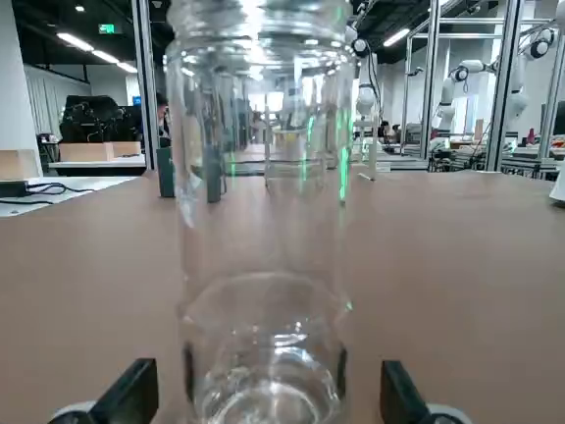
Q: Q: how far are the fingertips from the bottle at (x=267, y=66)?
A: Approximately 112 mm.
